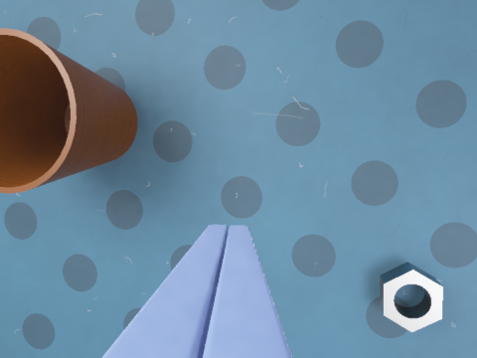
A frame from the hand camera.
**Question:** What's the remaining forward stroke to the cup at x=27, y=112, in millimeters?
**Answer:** Roughly 107 millimeters.

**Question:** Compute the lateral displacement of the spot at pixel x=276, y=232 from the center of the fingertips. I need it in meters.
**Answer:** 0.023 meters to the right.

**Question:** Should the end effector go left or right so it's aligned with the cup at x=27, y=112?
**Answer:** Left.

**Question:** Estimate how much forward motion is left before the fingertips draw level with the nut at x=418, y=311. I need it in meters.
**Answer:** Roughly 0.060 meters.

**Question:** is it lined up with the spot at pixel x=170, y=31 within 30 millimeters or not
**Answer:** No.

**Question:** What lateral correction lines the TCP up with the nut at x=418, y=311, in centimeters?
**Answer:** 10.6 centimeters to the right.

